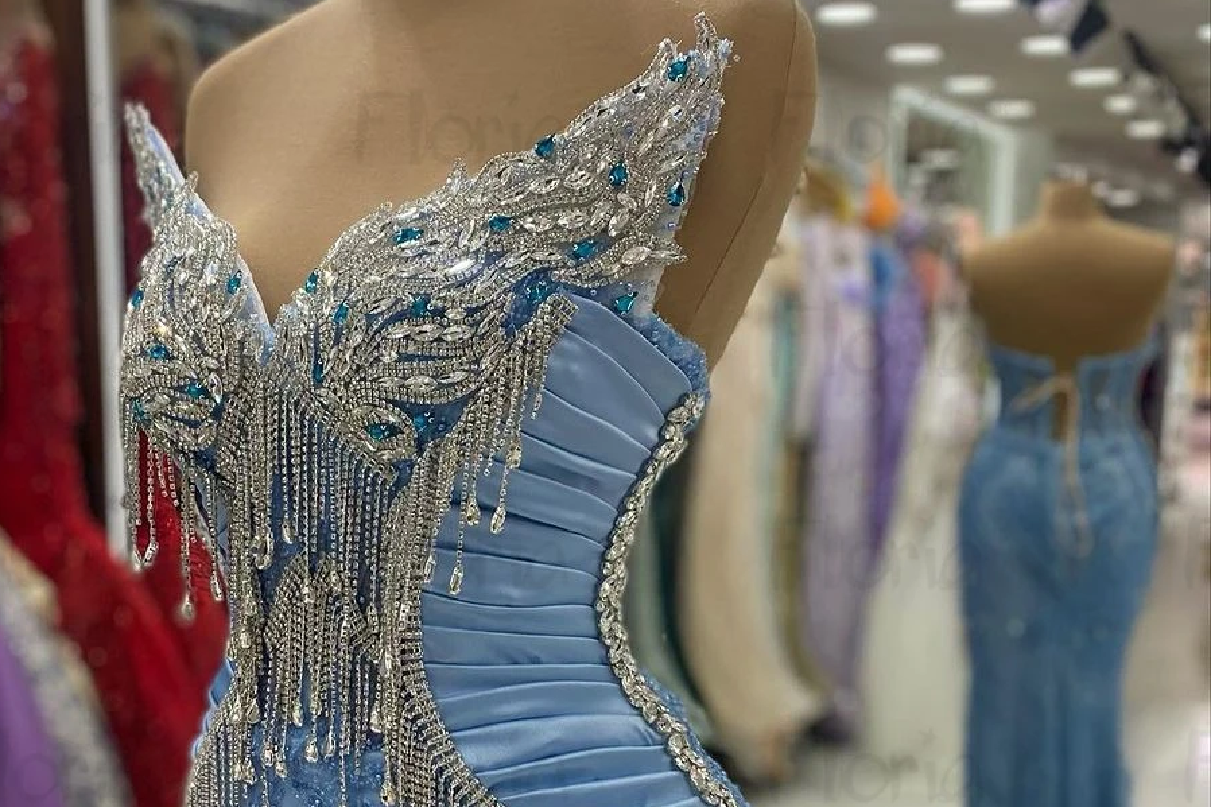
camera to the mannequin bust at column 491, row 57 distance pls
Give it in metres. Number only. 1.39
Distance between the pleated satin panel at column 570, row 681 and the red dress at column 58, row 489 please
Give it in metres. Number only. 1.14
